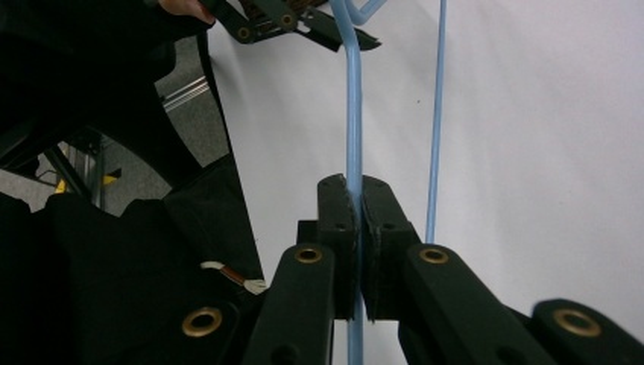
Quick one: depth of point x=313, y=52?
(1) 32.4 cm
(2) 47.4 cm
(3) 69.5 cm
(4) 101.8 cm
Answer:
(1)
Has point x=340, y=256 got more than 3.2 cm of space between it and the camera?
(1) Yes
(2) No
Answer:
(1)
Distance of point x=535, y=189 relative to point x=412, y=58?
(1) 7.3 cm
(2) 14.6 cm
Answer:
(2)
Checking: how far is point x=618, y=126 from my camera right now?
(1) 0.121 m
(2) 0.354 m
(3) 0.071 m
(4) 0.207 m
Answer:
(4)
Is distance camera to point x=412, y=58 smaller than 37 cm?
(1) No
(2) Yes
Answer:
(2)
